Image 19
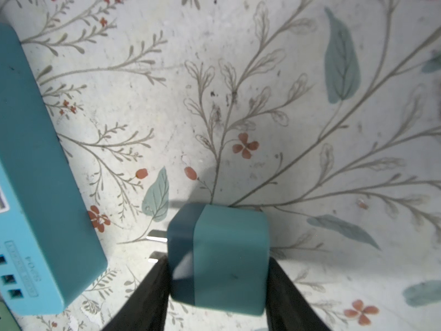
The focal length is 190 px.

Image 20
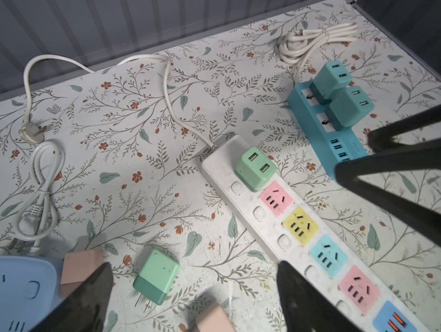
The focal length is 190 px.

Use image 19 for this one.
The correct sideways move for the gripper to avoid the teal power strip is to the right.
